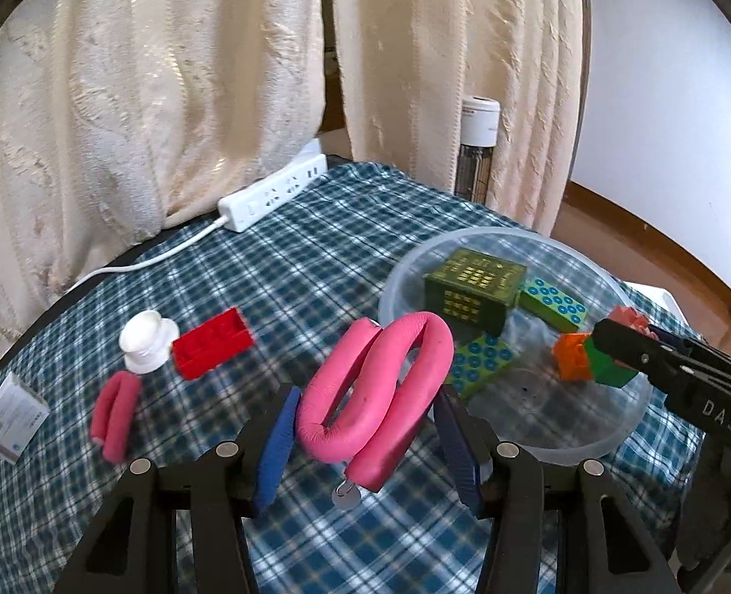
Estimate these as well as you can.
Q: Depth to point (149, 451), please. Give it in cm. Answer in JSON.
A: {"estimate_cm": 16.3}
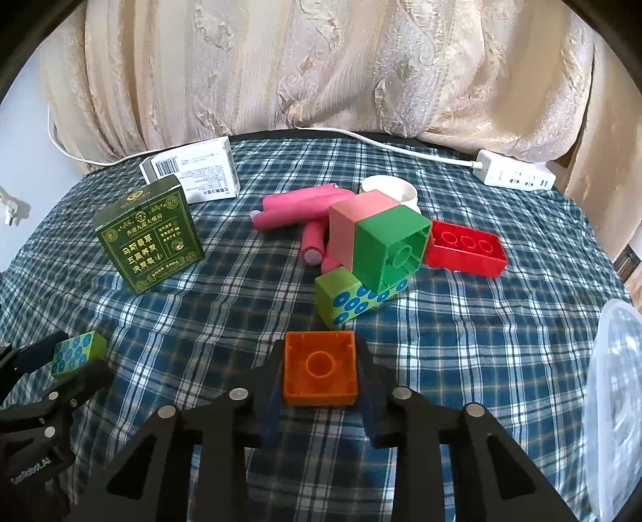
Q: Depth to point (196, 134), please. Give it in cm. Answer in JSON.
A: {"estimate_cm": 37.5}
